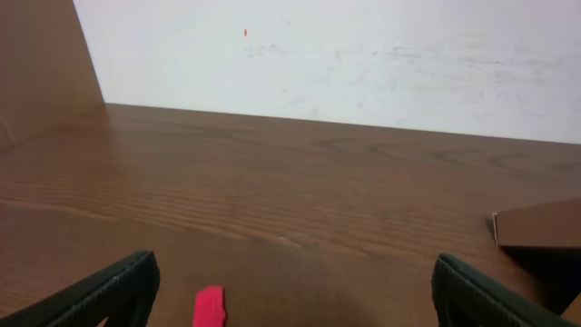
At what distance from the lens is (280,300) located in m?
0.270

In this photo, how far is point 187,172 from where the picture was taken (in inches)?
17.59

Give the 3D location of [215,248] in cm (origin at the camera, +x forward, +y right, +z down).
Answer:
(32.0, -8.4, 9.2)

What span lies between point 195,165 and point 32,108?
34.8 cm

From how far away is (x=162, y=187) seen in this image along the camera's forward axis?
1.350 feet

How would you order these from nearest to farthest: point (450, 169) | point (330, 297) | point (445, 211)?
point (330, 297), point (445, 211), point (450, 169)

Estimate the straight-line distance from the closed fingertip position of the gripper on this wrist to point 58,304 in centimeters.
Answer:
5.9

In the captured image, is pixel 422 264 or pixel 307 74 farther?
pixel 307 74

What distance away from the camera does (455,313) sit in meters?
0.083

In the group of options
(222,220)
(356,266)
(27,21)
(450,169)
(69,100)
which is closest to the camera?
(356,266)

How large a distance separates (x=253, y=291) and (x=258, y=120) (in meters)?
0.401

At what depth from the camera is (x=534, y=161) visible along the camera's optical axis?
49.6cm

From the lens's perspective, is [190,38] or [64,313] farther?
[190,38]

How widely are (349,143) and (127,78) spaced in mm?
509

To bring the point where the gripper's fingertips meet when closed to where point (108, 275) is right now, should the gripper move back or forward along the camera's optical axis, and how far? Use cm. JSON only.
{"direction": "back", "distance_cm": 2.2}

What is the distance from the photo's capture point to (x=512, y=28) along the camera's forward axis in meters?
0.475

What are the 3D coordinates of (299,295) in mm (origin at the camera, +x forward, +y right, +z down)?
(274, 6, 122)

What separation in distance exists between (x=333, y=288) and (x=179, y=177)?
0.276 metres

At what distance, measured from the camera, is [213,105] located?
64.4 cm

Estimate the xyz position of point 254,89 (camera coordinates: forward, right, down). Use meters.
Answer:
(0.608, -0.079, -0.154)

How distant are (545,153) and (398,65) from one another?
304 mm

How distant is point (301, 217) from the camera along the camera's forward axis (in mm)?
366

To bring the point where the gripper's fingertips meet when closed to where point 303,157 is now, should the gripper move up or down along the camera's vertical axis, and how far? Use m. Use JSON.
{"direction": "up", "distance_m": 0.045}

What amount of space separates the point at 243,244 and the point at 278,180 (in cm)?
13.0

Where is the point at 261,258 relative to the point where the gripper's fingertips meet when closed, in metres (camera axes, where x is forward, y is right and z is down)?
(0.215, -0.032, 0.065)

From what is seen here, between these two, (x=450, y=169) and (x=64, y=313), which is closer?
(x=64, y=313)

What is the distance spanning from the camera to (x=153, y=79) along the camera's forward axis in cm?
64.0
